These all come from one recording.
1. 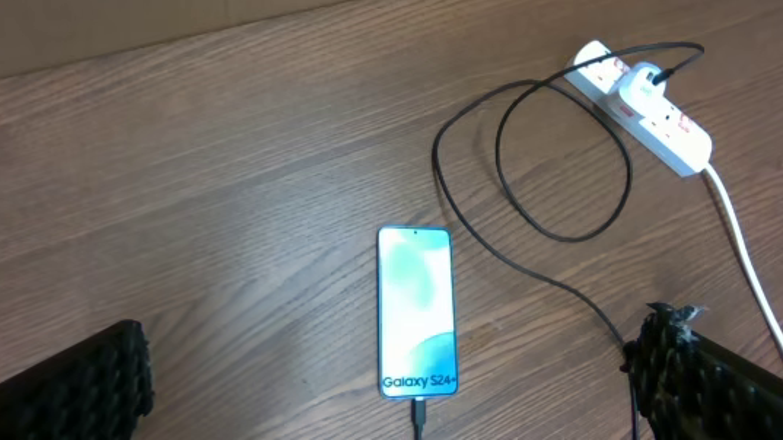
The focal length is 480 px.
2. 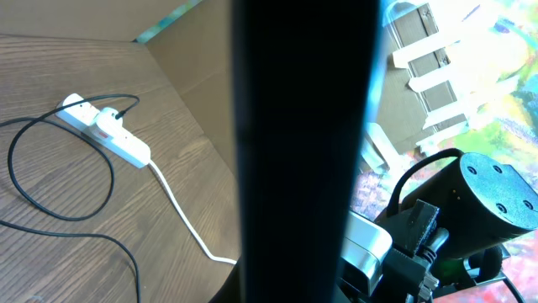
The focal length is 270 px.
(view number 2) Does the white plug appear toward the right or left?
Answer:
left
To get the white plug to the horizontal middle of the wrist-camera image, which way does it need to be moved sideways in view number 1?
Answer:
left
